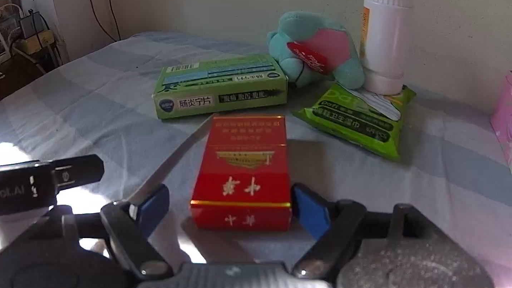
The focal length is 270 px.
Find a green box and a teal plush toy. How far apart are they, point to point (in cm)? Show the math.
Green box: at (221, 86), depth: about 23.8 cm
Teal plush toy: at (315, 52), depth: about 22.2 cm
Offset in the image plane: about 8.9 cm
Depth offset = 23.8 - 22.2 = 1.6 cm
Straight-line distance = sqrt(offset in the image plane^2 + depth offset^2) = sqrt(8.9^2 + 1.6^2) = 9.0 cm
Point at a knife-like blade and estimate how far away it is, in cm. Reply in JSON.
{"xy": [176, 160], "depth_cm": 21.2}
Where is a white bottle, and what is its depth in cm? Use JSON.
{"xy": [385, 34], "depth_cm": 18.9}
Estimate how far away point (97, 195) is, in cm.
18.2
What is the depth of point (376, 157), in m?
0.198
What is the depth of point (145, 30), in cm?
55.5
